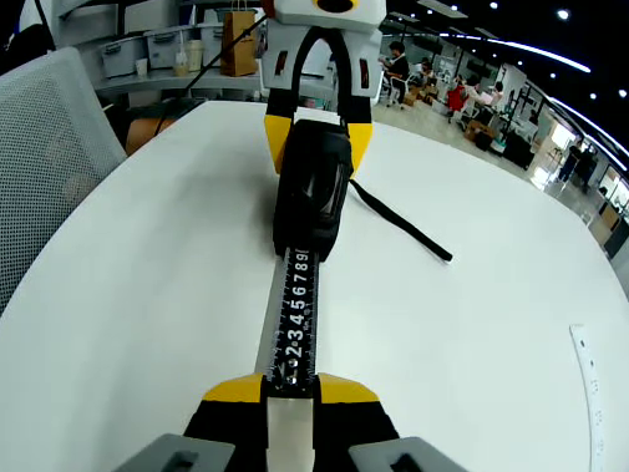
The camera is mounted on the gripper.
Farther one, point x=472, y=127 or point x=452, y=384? Seen from the camera, of point x=472, y=127 and point x=452, y=384 the further one is point x=472, y=127.
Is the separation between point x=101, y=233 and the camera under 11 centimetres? Nope
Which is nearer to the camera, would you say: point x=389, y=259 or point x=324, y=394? Of point x=324, y=394 and point x=389, y=259, the one nearer the lens is point x=324, y=394.
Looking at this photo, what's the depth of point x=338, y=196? The camera depth at point x=338, y=196 is 16.8 centimetres.
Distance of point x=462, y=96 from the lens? The camera sees point x=462, y=96 at a depth of 406.6 centimetres.
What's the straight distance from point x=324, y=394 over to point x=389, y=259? Measured point to point, point x=324, y=394 and point x=389, y=259 are 15.3 centimetres apart.
